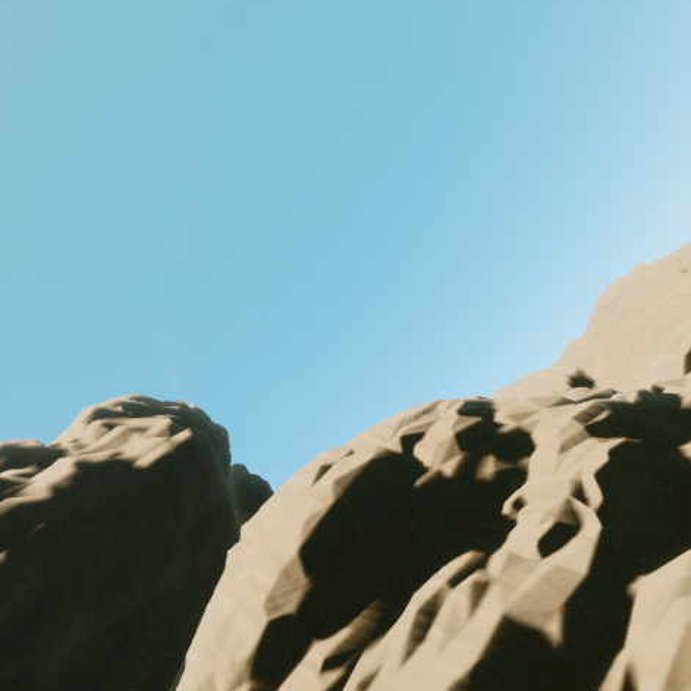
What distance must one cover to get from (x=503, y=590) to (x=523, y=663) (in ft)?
5.77

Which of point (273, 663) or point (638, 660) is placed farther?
point (273, 663)

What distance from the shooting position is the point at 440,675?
858cm

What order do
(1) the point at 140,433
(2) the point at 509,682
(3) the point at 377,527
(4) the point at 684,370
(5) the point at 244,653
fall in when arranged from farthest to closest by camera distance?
(1) the point at 140,433 → (4) the point at 684,370 → (3) the point at 377,527 → (5) the point at 244,653 → (2) the point at 509,682

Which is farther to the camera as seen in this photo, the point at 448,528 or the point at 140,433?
the point at 140,433

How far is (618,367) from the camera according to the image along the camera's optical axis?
3216 centimetres

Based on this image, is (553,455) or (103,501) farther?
(103,501)

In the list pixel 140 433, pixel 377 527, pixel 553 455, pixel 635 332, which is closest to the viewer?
pixel 377 527

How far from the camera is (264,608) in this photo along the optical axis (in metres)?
11.1

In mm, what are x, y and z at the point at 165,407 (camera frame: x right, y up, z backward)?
(-17157, -6104, -44065)

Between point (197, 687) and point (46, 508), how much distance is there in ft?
62.3

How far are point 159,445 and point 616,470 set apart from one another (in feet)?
89.4

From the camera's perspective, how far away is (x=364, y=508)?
13.7 meters

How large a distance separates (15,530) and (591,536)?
1031 inches

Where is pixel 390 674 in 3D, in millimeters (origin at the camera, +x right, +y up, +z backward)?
(957, -6965, -9398)

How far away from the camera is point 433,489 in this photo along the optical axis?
47.8 ft

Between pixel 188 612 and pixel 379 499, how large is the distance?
17.5m

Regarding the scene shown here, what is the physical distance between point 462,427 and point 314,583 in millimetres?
7752

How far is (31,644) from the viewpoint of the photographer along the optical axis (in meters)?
19.5

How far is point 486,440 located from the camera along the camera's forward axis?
53.3 feet

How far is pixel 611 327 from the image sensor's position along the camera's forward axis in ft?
108

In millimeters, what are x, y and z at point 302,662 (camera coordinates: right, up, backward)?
(-992, -7423, -10383)

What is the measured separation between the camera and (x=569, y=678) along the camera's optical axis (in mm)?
8838
